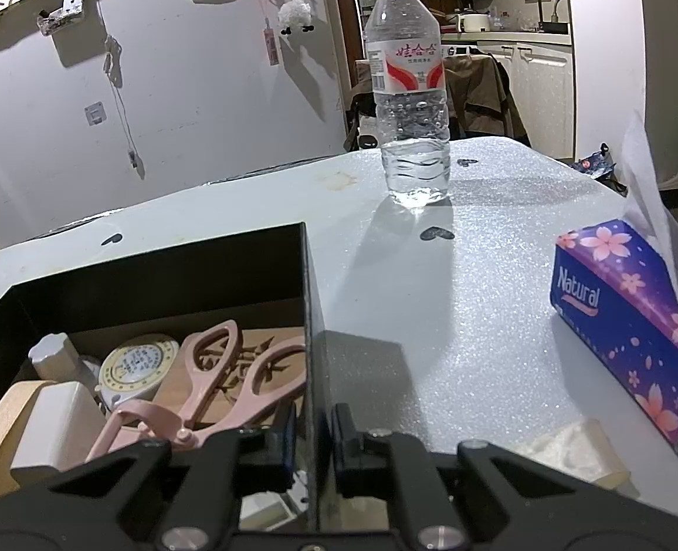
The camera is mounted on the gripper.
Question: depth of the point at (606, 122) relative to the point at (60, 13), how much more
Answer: 59cm

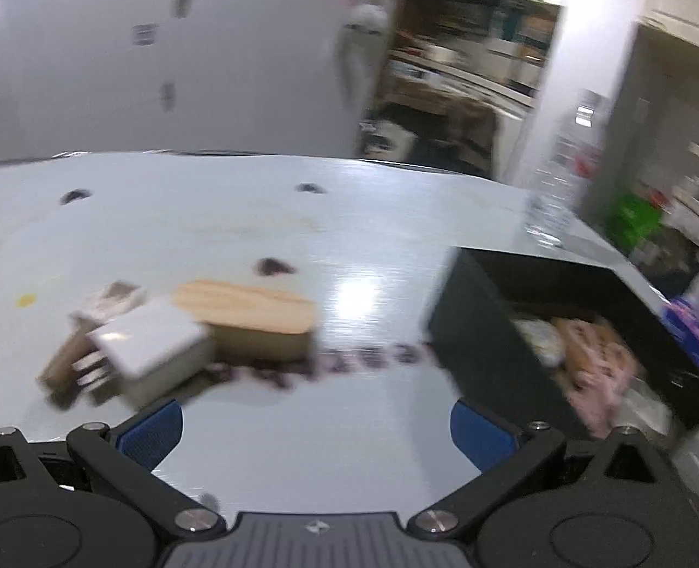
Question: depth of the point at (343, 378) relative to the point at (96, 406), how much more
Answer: 6cm

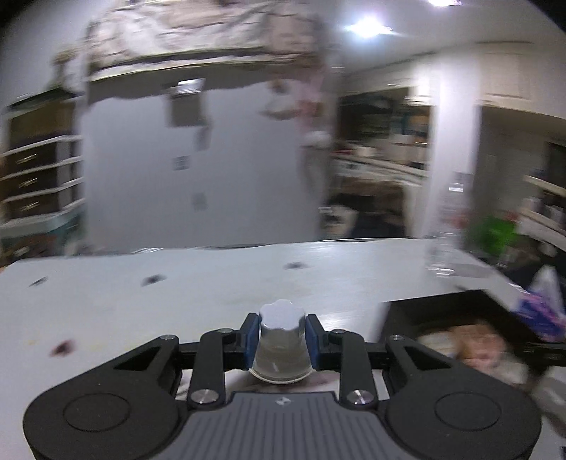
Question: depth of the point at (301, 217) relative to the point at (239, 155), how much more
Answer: 20cm

